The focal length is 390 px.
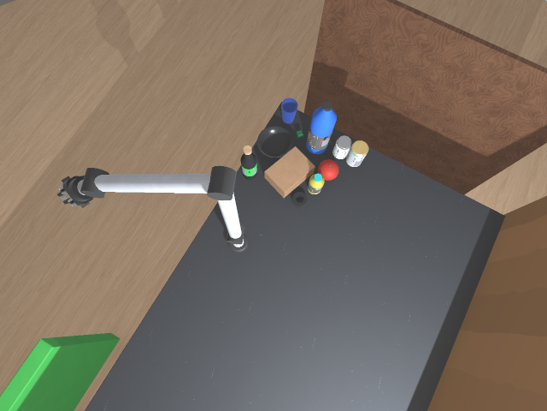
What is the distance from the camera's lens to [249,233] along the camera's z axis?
1510 mm

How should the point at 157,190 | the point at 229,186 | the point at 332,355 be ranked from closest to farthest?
the point at 229,186 → the point at 157,190 → the point at 332,355

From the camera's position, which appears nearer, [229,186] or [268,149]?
[229,186]

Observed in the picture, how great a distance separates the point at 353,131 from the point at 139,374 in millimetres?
1669

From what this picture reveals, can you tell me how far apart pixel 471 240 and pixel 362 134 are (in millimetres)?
949

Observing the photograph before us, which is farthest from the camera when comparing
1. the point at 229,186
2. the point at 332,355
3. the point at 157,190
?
the point at 332,355

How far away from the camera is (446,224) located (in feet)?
5.040

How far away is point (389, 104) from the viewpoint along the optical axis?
6.216 feet

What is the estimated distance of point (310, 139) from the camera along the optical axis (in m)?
1.526

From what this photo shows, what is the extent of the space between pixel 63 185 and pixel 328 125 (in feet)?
2.855

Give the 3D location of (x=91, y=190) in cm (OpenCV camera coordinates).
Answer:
(-43.8, -3.6, 92.9)

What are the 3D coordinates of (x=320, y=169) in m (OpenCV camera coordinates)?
(0.188, -0.141, 1.526)

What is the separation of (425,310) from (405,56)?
1011 mm

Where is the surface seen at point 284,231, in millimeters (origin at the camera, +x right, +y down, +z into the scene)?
(42, 103, 1515)

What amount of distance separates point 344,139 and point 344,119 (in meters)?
0.742

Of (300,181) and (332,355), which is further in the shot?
(300,181)

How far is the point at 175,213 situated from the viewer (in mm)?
2400

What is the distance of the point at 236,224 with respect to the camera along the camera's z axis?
113.4 centimetres

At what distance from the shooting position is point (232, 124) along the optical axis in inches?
101.68

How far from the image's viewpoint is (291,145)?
5.190 feet

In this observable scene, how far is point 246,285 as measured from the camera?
1.452 meters

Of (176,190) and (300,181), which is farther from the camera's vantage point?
(300,181)

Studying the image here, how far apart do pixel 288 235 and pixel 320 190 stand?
0.751 ft
